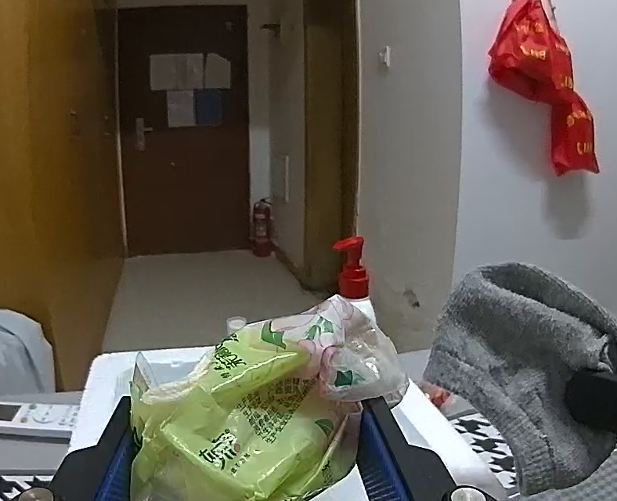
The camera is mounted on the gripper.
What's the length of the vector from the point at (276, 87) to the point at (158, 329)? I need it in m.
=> ~2.05 metres
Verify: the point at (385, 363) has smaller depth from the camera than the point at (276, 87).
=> yes
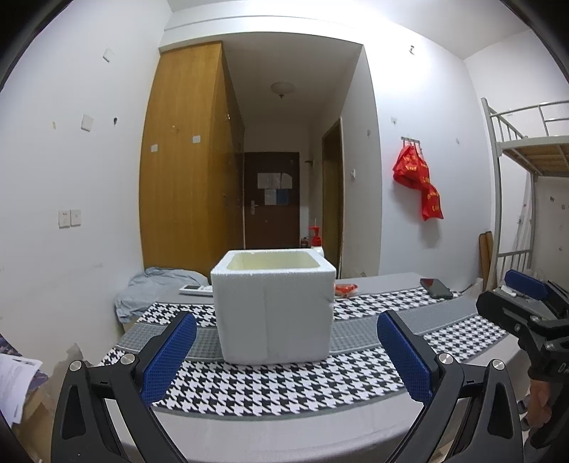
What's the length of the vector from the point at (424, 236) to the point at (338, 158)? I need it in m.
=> ~1.48 metres
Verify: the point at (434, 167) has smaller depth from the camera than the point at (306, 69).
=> yes
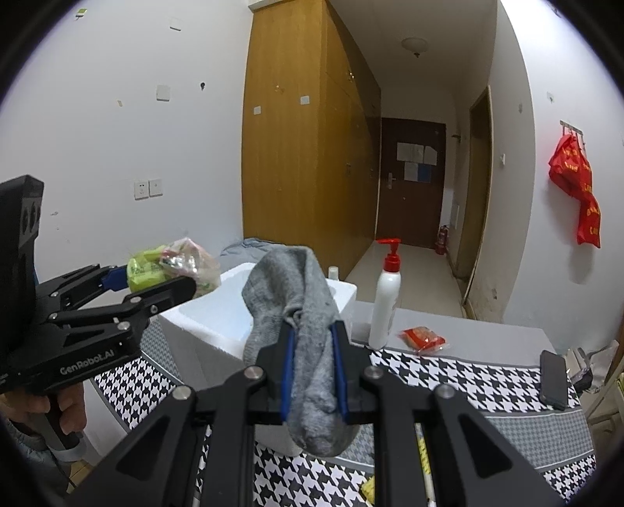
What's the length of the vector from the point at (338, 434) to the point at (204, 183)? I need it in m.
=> ~1.50 metres
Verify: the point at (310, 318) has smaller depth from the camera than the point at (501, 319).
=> yes
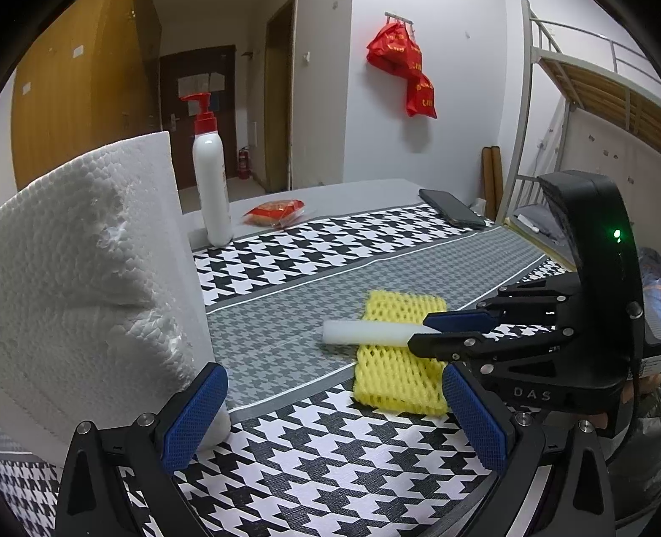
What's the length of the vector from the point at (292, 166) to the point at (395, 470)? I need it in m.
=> ~2.13 metres
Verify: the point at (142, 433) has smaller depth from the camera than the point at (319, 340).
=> yes
